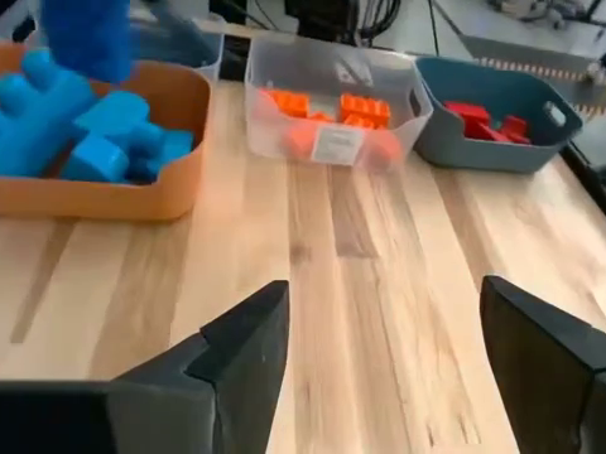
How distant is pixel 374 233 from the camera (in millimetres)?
400

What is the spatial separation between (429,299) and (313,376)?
5.06 inches

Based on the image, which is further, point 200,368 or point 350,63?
point 350,63

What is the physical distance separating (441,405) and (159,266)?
0.790 feet

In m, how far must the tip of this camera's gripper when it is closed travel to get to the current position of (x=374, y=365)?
0.217

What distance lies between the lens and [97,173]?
0.325 meters

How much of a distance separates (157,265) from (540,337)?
1.023 ft

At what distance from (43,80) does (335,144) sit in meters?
0.261

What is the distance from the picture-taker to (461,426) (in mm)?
280

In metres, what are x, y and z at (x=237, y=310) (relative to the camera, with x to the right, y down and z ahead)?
(-0.013, 0.018, 0.088)

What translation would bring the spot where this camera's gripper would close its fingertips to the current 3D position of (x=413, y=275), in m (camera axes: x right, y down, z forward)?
(0.082, 0.026, 0.263)

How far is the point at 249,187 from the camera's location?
418 mm

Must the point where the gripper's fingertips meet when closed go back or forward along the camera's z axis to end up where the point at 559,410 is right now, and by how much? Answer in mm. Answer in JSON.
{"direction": "back", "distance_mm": 42}

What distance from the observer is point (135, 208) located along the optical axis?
13.44 inches

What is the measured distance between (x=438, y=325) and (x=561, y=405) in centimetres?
28.5

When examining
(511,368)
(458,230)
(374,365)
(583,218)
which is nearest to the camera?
(511,368)

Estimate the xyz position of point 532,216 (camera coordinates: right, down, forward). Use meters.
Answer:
(0.270, -0.013, 0.459)

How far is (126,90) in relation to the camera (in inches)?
15.85

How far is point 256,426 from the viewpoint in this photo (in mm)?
83

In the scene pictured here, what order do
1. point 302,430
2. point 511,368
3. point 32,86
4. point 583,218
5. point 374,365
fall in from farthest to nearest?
point 583,218, point 32,86, point 374,365, point 302,430, point 511,368

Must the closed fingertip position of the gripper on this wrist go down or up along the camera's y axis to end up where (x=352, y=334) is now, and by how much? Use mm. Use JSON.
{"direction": "down", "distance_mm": 66}

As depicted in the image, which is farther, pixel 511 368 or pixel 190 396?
pixel 511 368

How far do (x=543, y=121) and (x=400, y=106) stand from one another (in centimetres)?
20.5

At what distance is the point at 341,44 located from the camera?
1.722 ft

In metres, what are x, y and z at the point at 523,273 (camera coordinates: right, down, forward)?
(0.222, 0.046, 0.393)

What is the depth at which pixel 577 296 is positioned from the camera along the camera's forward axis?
38.2cm

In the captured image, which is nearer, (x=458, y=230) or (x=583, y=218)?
(x=458, y=230)
